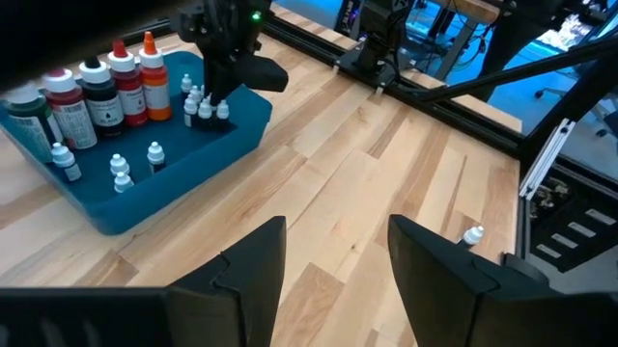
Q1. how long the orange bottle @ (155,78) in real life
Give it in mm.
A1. 117mm

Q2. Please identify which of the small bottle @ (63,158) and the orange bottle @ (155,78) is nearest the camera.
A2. the small bottle

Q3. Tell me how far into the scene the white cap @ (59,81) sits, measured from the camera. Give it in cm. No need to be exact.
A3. 32cm

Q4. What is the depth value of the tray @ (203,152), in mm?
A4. 358mm

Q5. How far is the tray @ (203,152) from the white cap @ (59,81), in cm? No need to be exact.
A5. 16cm

